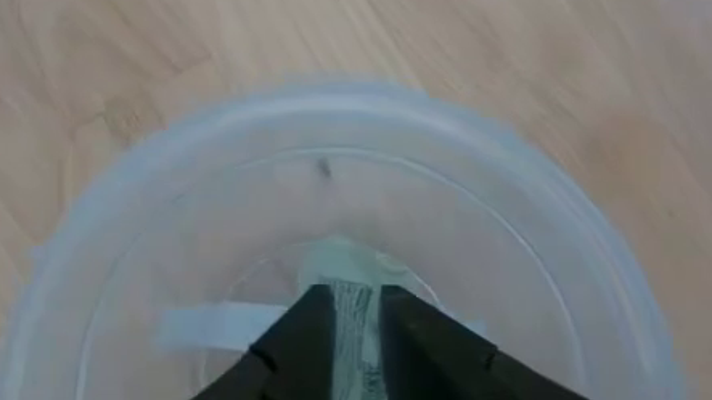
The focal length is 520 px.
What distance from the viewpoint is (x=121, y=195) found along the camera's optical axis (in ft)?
0.456

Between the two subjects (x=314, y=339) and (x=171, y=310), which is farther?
(x=171, y=310)

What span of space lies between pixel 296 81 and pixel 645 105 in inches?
3.77

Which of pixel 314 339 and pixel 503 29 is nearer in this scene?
pixel 314 339

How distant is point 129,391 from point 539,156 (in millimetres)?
126

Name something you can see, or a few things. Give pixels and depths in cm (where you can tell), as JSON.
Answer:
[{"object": "pale strip", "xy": [208, 323], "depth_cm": 13.3}, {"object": "clear cup", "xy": [333, 134]}]

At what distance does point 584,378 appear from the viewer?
0.132m

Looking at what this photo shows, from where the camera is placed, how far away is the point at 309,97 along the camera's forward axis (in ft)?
0.481

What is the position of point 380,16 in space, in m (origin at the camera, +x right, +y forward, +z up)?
(0.007, 0.156, 0.054)

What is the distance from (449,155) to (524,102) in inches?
1.04

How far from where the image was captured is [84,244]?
135 mm

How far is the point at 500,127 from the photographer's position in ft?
0.482

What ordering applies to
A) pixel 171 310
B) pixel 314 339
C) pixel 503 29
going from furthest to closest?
pixel 503 29 > pixel 171 310 > pixel 314 339

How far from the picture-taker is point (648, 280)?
0.455 feet

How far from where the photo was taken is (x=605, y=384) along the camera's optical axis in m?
0.132

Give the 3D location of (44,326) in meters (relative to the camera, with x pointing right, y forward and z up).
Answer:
(-0.084, 0.131, -0.034)

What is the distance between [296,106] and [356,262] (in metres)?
0.046

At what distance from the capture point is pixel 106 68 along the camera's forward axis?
0.151 meters
